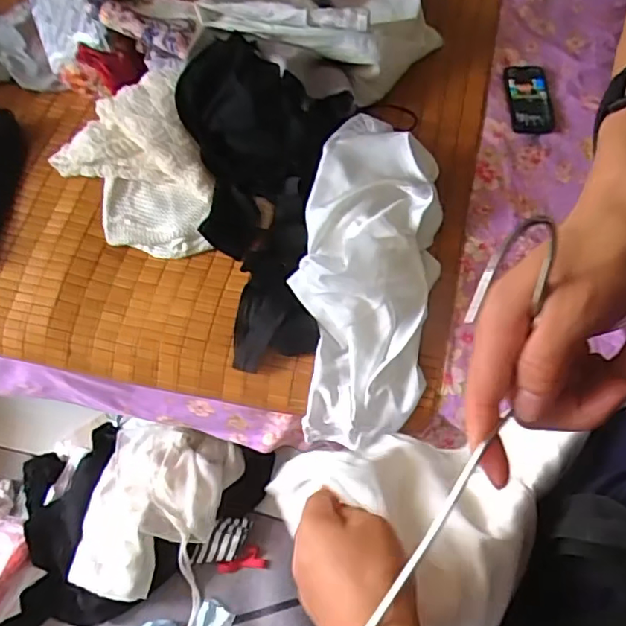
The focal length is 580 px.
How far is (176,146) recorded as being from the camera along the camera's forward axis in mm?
1030

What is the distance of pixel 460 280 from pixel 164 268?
0.506 m

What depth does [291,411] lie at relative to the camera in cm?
95.7

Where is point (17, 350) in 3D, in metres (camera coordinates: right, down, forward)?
(-0.487, 0.063, 0.969)

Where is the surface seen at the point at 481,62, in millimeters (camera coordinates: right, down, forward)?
(341, -502, 1188)

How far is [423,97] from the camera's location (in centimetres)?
118.0

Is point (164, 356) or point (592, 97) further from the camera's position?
point (592, 97)

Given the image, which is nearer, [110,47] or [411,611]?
[411,611]

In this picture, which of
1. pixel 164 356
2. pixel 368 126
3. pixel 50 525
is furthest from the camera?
pixel 50 525

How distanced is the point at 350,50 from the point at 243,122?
0.248 metres

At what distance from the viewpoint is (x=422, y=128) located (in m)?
1.163

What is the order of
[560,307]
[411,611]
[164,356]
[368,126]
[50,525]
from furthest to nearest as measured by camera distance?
[50,525], [368,126], [164,356], [411,611], [560,307]

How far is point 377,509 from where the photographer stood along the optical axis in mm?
336

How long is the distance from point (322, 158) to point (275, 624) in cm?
90.9

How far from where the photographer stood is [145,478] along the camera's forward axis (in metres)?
1.176

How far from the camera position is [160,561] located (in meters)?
1.154

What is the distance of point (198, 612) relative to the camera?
1.145m

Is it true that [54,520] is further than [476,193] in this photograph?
Yes

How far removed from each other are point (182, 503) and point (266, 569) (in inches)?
8.82

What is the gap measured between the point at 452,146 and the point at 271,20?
1.288 ft

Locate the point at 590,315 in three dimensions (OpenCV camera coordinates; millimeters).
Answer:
(107, 1, 219)

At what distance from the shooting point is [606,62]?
1.235 metres

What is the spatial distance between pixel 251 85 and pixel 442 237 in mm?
422
